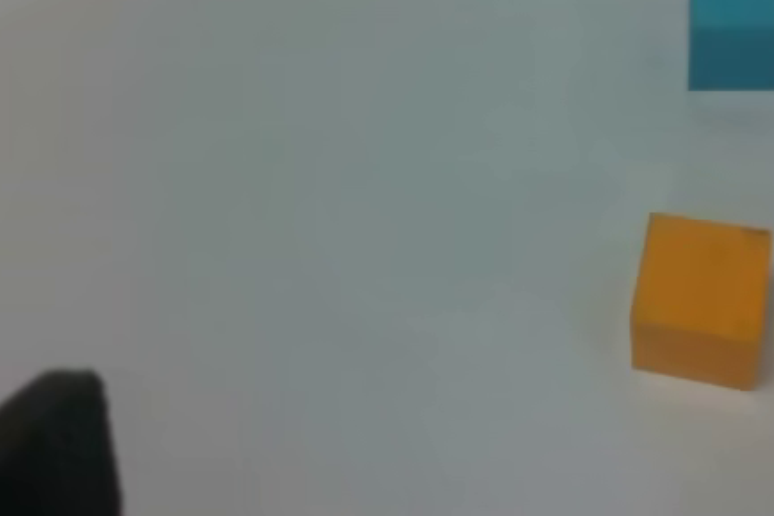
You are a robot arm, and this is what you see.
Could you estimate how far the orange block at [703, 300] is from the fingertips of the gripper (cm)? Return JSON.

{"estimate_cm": 23.9}

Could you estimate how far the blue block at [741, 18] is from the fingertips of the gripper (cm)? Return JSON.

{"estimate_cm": 31.8}

